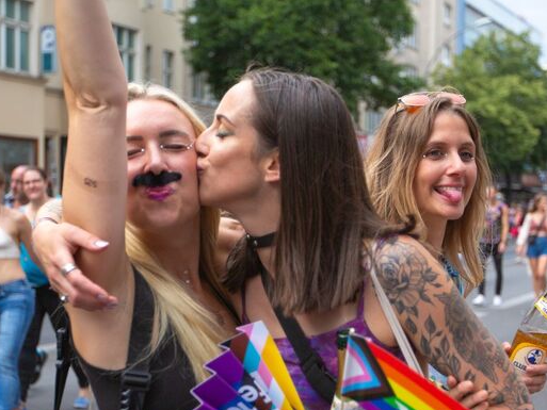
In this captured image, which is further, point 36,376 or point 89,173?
point 36,376

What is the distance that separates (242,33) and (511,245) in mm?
11414

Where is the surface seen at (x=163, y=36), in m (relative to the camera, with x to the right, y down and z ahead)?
(-3.96, -6.06, 37.38)

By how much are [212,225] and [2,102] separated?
92.7 feet

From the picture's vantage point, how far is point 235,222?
2496 mm

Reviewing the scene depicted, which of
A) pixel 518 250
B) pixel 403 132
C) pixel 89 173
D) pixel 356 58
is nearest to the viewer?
pixel 89 173

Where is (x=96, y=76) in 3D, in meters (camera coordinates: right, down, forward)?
(-0.30, -0.22, 1.76)

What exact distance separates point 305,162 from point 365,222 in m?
0.17

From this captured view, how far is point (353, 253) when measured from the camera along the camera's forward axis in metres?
1.99

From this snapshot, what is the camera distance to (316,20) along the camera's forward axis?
3309cm

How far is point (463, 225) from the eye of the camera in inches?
129

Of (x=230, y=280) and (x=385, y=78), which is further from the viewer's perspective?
(x=385, y=78)

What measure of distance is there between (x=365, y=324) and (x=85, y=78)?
2.30 feet

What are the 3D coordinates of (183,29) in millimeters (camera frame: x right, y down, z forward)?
(-3009, -5901, 34851)

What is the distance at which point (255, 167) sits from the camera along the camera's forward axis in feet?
6.70

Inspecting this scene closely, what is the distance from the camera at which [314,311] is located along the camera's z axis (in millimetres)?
1964

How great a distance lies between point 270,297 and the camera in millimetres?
2045

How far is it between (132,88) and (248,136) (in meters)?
0.33

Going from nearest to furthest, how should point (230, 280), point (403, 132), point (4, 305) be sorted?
1. point (230, 280)
2. point (403, 132)
3. point (4, 305)

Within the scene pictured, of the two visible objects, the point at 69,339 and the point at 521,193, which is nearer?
the point at 69,339

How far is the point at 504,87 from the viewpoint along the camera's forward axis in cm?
4701

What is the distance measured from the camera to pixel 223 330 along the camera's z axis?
2027mm

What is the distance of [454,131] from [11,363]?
487 centimetres
